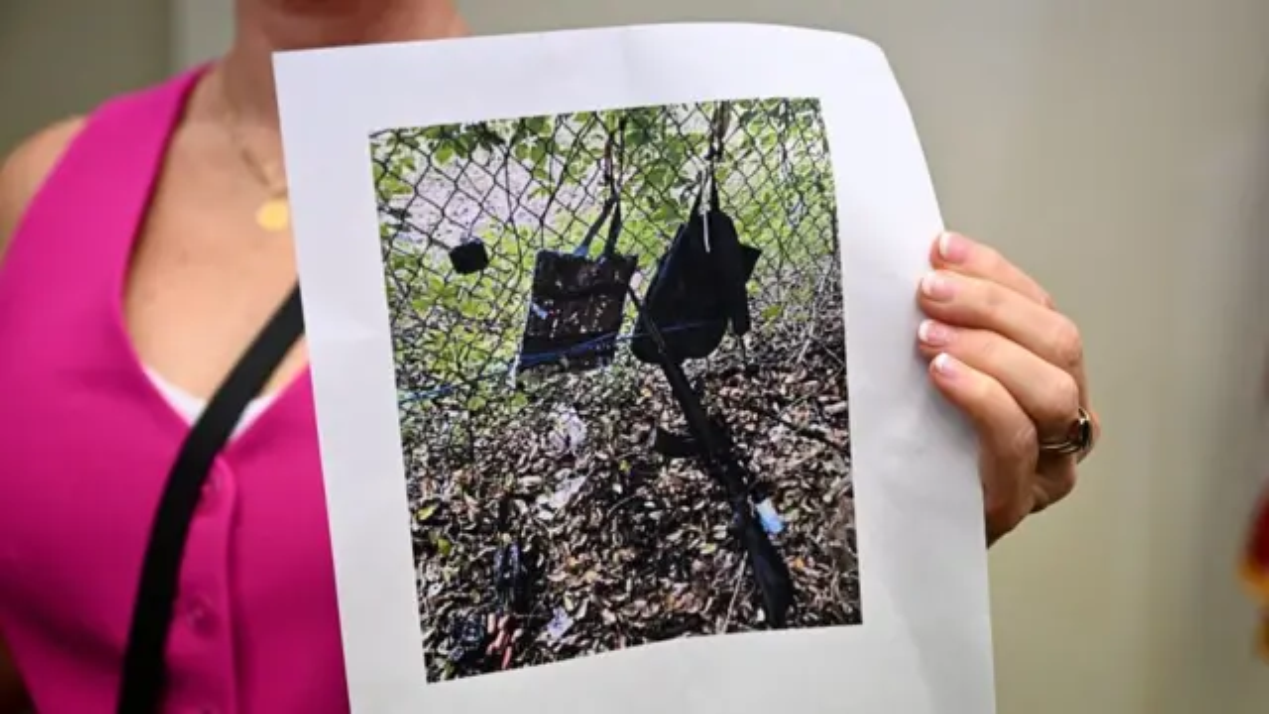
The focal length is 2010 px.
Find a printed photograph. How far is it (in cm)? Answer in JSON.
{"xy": [619, 379], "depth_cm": 65.6}
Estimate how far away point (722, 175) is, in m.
0.660
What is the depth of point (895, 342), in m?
0.671
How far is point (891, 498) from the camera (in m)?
0.676
